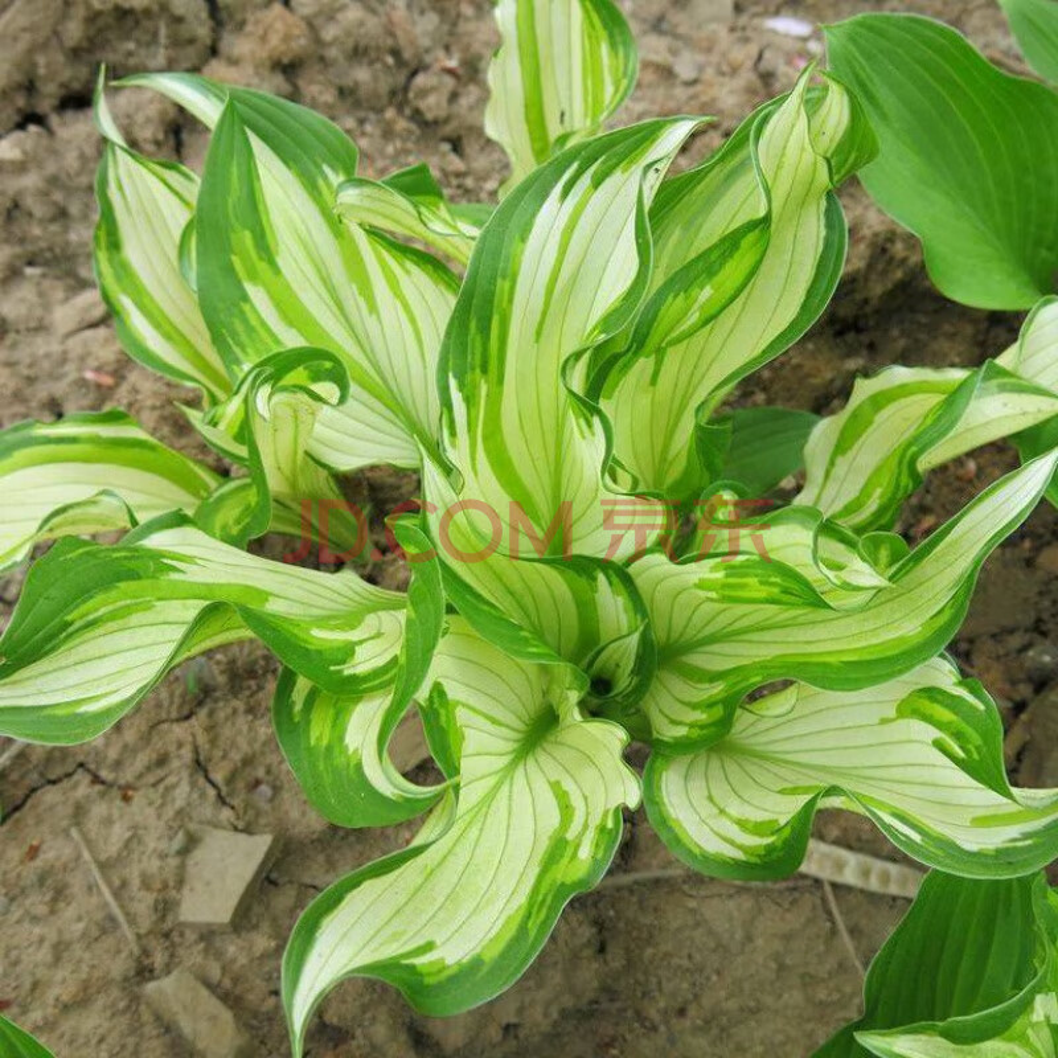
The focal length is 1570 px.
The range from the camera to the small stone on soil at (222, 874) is 0.54 m.
